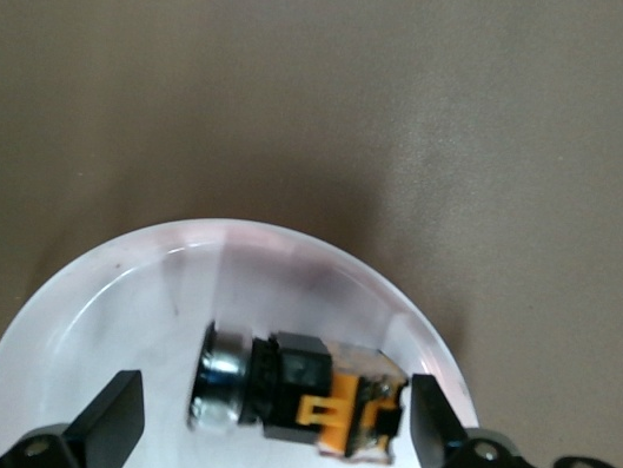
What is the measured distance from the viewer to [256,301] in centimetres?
17.6

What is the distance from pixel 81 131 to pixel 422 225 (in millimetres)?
136

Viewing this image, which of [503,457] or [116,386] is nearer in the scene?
[503,457]

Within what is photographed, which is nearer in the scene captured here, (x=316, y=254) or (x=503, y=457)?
(x=503, y=457)

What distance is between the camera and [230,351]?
0.478ft

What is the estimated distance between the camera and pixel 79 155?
6.90 inches

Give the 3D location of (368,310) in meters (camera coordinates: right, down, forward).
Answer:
(0.020, 0.028, 0.166)

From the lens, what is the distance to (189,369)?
181mm

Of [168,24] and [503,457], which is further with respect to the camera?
[168,24]

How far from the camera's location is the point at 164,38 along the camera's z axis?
0.168 metres

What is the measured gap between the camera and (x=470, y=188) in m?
0.170

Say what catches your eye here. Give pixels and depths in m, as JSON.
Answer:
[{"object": "switch", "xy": [303, 395], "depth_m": 0.144}]

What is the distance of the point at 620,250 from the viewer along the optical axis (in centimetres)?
17.0

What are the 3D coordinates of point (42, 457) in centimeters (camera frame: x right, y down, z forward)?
(-6.1, 5.1, 10.4)

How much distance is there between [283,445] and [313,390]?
0.053m

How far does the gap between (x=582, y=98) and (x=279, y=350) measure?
14.1 cm

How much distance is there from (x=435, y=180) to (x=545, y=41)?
0.208 ft

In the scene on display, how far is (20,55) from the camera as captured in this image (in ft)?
0.562
